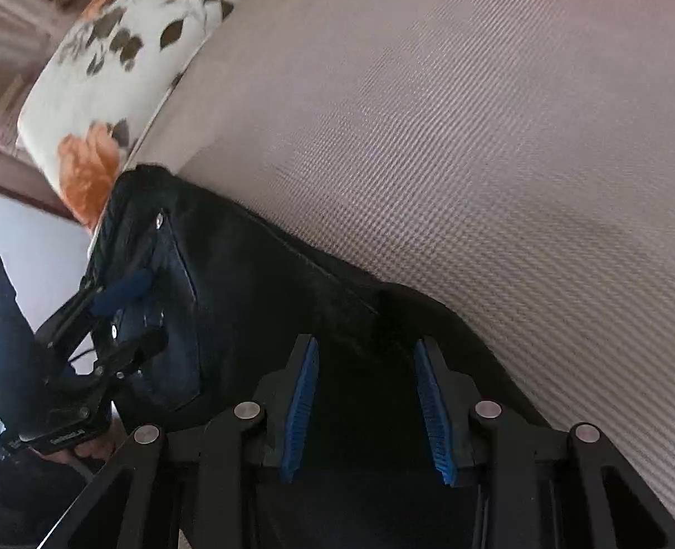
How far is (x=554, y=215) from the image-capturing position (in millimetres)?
116

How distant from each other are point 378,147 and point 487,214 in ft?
0.23

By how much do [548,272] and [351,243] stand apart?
0.09 metres

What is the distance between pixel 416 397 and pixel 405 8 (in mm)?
243

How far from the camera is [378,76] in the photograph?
0.18 meters

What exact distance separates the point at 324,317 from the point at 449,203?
0.07 meters

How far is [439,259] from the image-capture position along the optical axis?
0.468 feet

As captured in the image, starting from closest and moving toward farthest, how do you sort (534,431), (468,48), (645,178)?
(534,431), (645,178), (468,48)

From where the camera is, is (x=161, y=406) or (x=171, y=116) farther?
(x=171, y=116)

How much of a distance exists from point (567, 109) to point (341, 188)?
124 millimetres

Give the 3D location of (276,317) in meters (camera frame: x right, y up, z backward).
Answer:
(-0.029, -0.021, -0.163)

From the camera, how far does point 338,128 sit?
19.4 centimetres

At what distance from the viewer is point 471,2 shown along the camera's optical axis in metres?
0.15

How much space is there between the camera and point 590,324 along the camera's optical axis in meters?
0.10

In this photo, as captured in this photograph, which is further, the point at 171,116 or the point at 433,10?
the point at 171,116

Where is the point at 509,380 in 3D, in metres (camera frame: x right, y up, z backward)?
(0.061, -0.039, -0.109)

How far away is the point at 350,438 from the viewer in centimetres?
13.1

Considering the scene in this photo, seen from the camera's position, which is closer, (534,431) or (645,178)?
(534,431)

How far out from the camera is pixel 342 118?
19.4cm

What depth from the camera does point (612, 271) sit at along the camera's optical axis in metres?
0.10

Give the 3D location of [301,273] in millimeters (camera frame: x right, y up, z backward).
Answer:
(-17, 0, -162)

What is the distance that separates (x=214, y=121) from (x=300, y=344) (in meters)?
0.27

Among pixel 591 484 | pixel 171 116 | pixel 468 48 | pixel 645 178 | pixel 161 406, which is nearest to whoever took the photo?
pixel 591 484
